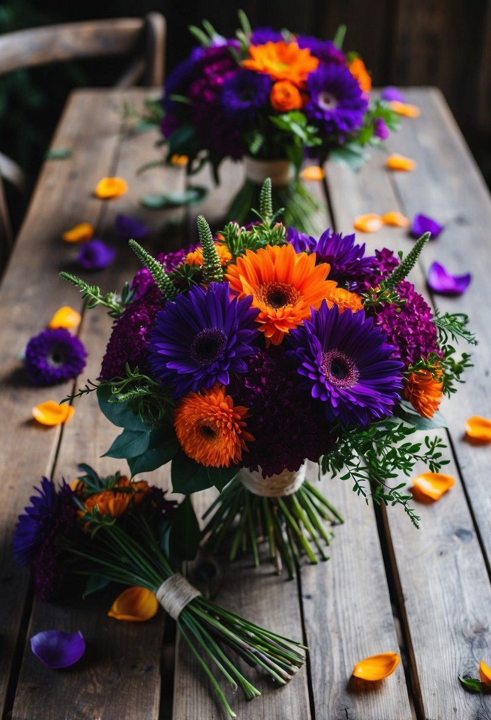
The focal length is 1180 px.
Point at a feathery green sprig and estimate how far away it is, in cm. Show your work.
Pixel: (209, 253)
Opposite edges: (201, 215), (214, 282)
Apparent span = √((214 - 201)² + (282 - 215)²) = 68 px
Real span ≈ 6.0 cm
Distance from the camera = focal length · real span / apparent span = 1180 · 6.0 / 68 = 104.1 cm
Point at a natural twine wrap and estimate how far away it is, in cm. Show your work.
Pixel: (273, 482)
Opposite edges: (242, 483), (303, 481)
Apparent span = √((303 - 242)² + (483 - 481)²) = 61 px
Real span ≈ 6.0 cm
Distance from the camera = focal length · real span / apparent span = 1180 · 6.0 / 61 = 116.1 cm
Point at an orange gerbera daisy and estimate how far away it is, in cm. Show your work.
Pixel: (280, 286)
Opposite edges: (228, 266), (330, 307)
Apparent span = √((330 - 228)² + (307 - 266)²) = 110 px
Real span ≈ 9.6 cm
Distance from the camera = focal length · real span / apparent span = 1180 · 9.6 / 110 = 103.0 cm
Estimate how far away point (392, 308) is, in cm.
104.9
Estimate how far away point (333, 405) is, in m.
0.968
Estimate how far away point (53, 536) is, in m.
1.143
